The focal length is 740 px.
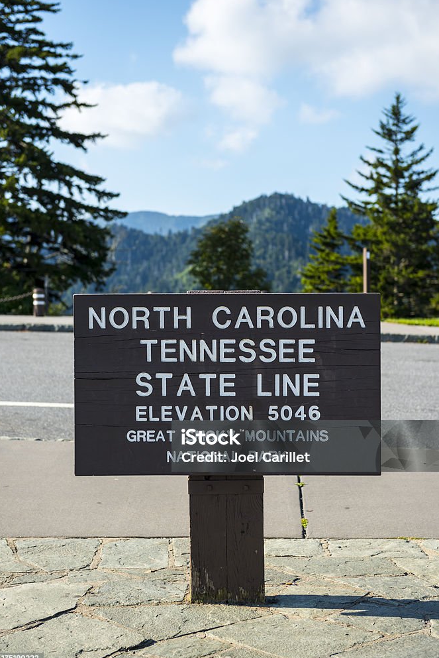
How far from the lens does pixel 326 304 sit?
305 cm

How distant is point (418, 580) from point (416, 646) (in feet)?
2.13

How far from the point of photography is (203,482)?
3094mm

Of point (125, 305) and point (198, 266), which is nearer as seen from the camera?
point (125, 305)

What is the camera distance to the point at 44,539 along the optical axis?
3.86 metres

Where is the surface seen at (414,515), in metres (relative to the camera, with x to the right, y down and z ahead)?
(1.13, 1.07, 4.28)

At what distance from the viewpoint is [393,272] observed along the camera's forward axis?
4876cm

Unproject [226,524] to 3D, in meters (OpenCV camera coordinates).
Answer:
(0.03, 0.81, 3.09)

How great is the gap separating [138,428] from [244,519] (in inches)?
23.0

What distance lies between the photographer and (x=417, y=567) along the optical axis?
3.49 metres

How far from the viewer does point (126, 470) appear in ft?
9.98

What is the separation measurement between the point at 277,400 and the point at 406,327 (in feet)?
51.4

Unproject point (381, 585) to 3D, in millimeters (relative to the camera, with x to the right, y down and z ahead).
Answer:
(718, 1135, 3281)

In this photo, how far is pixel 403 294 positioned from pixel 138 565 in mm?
47272

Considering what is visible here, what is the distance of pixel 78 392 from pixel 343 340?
1.11 metres

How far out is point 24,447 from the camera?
5910 millimetres

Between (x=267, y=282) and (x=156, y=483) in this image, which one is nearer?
(x=156, y=483)

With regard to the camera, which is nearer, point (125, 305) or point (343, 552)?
point (125, 305)

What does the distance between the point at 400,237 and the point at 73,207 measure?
26.0 meters

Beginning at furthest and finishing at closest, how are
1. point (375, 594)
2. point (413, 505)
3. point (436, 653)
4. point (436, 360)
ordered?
point (436, 360) → point (413, 505) → point (375, 594) → point (436, 653)

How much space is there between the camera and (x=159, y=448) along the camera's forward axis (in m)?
3.04

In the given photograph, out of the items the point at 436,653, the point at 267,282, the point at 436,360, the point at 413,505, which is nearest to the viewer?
the point at 436,653

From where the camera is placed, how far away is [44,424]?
6844 millimetres
